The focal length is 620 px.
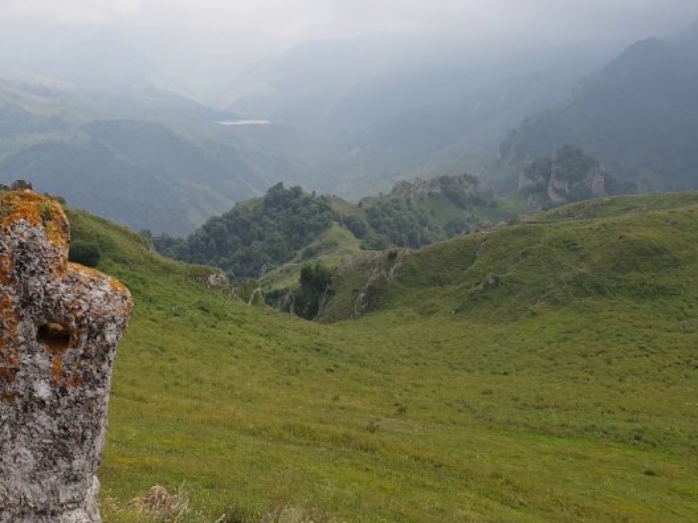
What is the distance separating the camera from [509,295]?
221 ft

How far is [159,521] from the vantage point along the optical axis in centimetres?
1061

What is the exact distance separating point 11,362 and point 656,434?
124 ft

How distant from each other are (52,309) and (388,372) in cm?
4141

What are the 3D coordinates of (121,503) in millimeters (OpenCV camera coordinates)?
(-4573, 4875, 12579)

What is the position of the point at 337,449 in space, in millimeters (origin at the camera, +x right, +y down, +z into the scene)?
(-484, 7762, 25628)

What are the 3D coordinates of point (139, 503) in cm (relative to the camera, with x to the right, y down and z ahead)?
(-394, 457, 1179)

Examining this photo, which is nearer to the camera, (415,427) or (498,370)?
(415,427)

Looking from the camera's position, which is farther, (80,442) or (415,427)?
(415,427)

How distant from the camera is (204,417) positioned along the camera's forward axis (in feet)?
87.4

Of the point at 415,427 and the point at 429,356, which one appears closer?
the point at 415,427

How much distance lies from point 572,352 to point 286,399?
28.0 metres

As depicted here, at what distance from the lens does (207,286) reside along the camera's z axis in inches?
2190

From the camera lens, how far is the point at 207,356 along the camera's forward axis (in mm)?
39389

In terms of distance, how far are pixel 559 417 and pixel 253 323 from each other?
24863 mm

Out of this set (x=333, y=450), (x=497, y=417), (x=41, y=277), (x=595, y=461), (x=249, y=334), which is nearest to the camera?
(x=41, y=277)

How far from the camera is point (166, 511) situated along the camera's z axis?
11327 millimetres

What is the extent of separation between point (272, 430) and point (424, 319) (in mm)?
43659

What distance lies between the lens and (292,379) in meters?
39.4

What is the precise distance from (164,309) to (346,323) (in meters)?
29.9

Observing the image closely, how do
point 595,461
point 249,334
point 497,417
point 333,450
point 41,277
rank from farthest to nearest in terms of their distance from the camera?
1. point 249,334
2. point 497,417
3. point 595,461
4. point 333,450
5. point 41,277

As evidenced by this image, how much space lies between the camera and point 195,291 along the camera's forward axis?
172 ft

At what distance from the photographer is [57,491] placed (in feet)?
23.6
